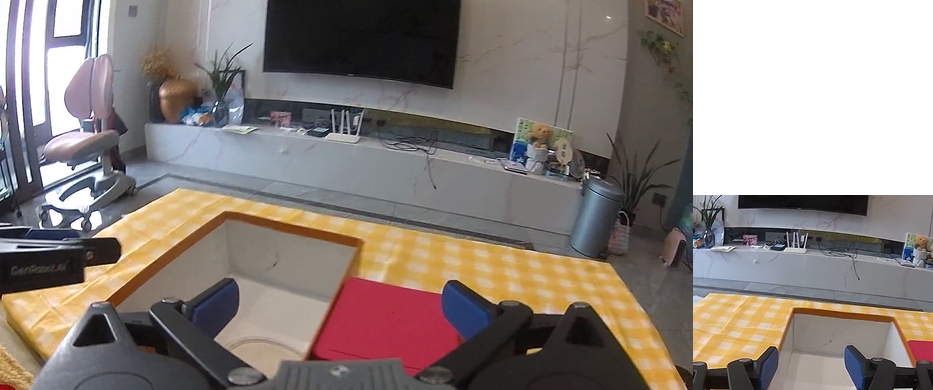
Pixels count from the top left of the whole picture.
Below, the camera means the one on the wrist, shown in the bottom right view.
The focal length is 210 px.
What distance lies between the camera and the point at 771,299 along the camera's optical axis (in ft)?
2.25

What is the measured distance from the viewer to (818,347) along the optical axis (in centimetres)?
44.3

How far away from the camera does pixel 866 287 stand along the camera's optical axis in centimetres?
176.2

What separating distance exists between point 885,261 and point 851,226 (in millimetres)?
430

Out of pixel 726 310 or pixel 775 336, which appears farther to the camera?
pixel 726 310

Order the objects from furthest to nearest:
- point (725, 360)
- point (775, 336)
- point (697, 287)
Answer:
1. point (697, 287)
2. point (775, 336)
3. point (725, 360)

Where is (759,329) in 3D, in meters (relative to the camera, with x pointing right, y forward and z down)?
(-0.135, 0.521, 0.094)

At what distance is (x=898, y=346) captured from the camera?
35.0 centimetres

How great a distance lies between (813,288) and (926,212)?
1.28 metres

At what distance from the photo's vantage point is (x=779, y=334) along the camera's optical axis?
1.671ft

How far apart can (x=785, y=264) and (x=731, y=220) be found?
2.380 ft

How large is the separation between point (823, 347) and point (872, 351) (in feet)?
0.35

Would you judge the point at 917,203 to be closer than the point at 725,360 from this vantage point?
No

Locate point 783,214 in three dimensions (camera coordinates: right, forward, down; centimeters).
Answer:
(-26.5, 181.4, -70.1)

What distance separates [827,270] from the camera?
173.6 centimetres

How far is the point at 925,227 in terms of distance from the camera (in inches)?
68.38

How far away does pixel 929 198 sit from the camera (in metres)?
1.63
